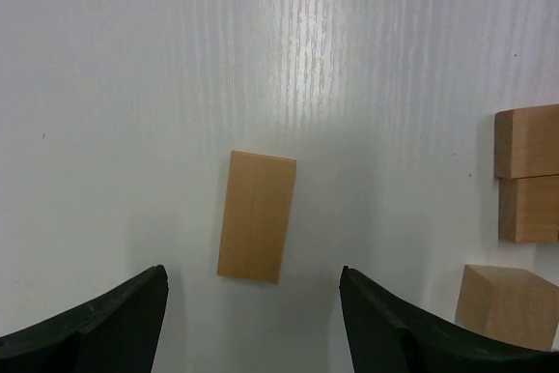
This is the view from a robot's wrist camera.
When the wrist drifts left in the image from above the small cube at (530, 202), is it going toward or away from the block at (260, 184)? toward
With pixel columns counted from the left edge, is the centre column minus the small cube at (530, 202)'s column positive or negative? negative
